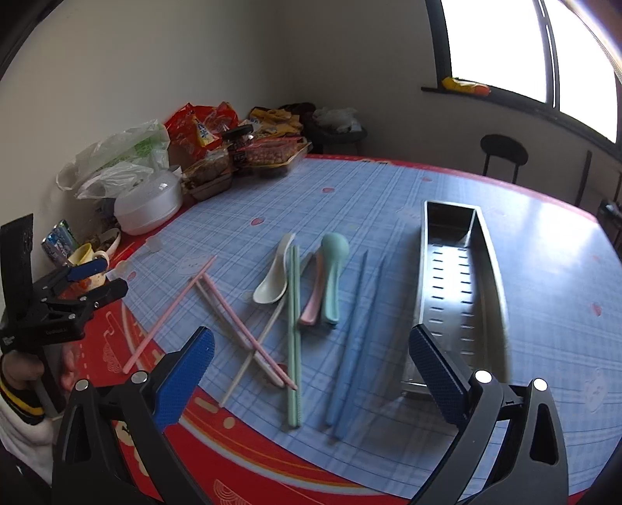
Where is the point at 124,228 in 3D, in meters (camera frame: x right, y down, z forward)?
(-0.462, -0.075, 0.464)

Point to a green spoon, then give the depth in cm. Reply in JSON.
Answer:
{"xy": [332, 276], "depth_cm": 27.1}

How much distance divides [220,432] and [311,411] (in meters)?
0.088

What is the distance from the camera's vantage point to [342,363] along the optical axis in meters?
0.207

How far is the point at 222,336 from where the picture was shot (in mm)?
249

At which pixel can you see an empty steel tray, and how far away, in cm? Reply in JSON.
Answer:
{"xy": [459, 288], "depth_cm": 24.4}

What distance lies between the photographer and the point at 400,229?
1.136 ft

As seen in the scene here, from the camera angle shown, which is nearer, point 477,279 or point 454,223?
point 477,279

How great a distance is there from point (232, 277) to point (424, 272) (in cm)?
24.6

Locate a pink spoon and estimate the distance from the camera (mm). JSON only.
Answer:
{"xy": [313, 305], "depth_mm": 255}

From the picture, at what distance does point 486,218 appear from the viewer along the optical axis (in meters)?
0.336

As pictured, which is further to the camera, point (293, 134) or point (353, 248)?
point (293, 134)

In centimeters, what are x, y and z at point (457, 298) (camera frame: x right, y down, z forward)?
(17.0, 4.6, 23.4)

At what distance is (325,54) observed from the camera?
3.193 ft

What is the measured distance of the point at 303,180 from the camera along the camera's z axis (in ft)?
1.783

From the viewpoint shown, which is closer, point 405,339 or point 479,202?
point 405,339

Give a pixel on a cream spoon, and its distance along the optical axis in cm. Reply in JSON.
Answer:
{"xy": [274, 280], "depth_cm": 29.0}

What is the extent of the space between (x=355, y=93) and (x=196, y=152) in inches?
36.07

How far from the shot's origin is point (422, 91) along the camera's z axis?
2.905ft

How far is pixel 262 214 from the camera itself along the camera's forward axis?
0.444 m

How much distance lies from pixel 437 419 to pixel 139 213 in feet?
2.077
